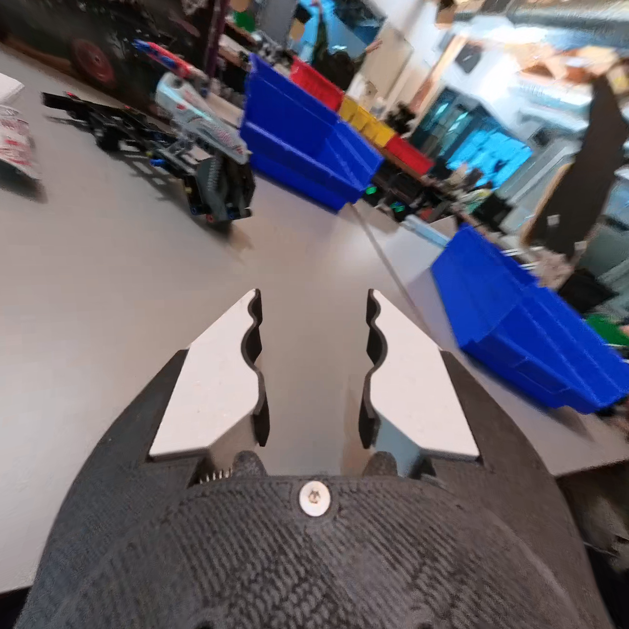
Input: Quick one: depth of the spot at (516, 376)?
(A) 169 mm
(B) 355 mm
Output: (B) 355 mm
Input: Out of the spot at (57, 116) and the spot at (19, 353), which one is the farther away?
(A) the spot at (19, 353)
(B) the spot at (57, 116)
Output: (B) the spot at (57, 116)
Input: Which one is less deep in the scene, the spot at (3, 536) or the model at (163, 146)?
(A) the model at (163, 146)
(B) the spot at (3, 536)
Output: (B) the spot at (3, 536)
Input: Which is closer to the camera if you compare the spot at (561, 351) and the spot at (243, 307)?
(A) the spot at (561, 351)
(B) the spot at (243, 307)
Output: (B) the spot at (243, 307)
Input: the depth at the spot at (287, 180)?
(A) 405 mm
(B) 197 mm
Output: (A) 405 mm
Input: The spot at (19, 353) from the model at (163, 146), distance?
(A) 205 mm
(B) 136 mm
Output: (A) 205 mm
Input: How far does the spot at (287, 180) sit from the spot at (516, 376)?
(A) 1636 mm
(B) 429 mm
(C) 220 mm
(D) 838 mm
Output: (B) 429 mm
